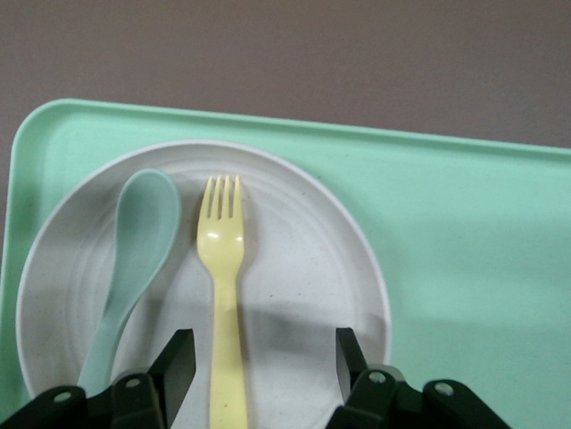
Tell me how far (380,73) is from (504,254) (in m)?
0.12

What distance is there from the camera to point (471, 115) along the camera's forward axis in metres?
0.20

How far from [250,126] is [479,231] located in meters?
0.14

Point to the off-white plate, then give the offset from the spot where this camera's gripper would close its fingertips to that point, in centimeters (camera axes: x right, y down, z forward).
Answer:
(303, 269), offset (2.0, -2.9, 3.5)

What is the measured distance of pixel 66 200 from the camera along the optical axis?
0.18 meters

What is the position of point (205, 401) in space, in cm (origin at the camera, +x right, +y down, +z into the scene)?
(-4.8, 10.9, 20.1)

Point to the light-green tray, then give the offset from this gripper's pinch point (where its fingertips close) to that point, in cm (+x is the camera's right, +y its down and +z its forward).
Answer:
(464, 232), offset (11.2, -5.0, 3.2)

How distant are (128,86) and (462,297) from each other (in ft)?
0.77

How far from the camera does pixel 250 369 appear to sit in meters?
0.20

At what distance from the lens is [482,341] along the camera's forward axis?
197mm

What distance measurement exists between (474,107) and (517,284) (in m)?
0.10

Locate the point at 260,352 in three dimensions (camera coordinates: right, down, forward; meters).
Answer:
(-0.016, 0.080, 0.201)

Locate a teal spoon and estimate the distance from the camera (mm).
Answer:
(135, 242), 189 mm

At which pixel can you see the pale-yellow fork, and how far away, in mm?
[224,269], 193 mm

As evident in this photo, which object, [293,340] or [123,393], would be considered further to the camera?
[293,340]

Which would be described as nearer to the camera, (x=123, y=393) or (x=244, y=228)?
(x=123, y=393)

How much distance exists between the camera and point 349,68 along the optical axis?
0.656ft

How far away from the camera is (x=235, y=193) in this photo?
193 mm

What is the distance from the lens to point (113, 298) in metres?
0.19

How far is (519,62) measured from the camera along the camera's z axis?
19.4 centimetres
